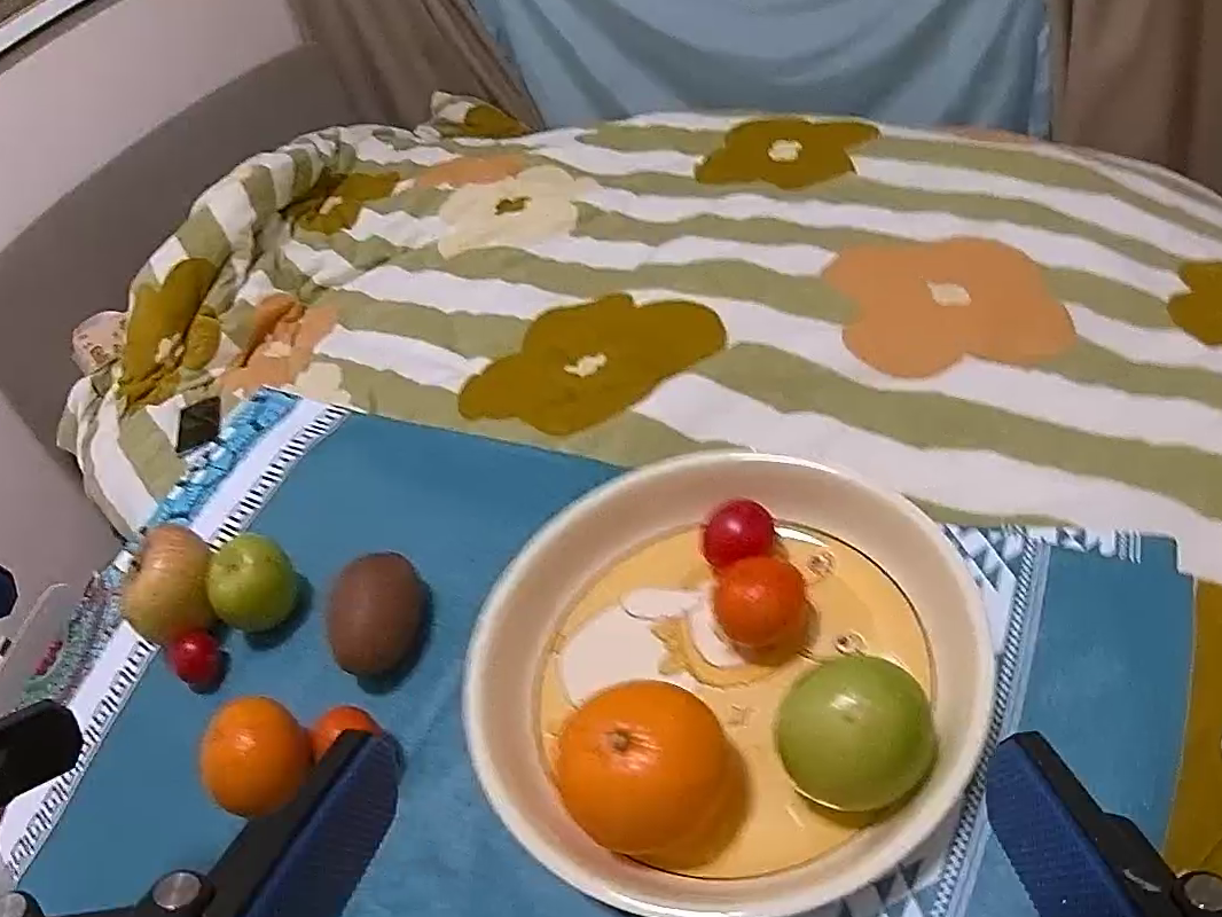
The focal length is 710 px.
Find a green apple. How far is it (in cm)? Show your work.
Pixel: (853, 733)
Opposite edges: (786, 769), (926, 699)
Size in the image = √((926 − 786)² + (769 − 699)²) = 157 px
Physical size ≈ 5.0 cm
Depth = focal length × physical size / size in the image = 710 × 5.0 / 157 = 22.6 cm
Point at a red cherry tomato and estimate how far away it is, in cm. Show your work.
Pixel: (738, 531)
Opposite edges: (702, 544), (772, 519)
Size in the image = √((772 − 702)² + (544 − 519)²) = 74 px
Physical size ≈ 3.1 cm
Depth = focal length × physical size / size in the image = 710 × 3.1 / 74 = 29.7 cm
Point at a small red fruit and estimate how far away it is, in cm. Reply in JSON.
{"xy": [197, 660], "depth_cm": 32.1}
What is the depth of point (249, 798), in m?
0.250
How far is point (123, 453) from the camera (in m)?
0.843
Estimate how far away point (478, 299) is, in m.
0.901
